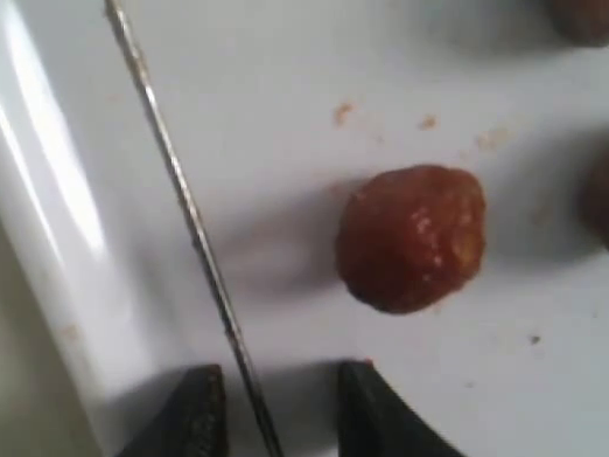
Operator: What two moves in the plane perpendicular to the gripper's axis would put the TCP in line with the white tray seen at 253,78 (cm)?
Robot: left: 0.5 and up: 6.5
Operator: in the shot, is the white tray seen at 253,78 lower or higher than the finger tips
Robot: higher
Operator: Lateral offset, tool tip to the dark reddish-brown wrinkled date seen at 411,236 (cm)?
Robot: right: 2.0
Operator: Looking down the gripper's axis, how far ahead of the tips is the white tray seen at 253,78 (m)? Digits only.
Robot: 0.005
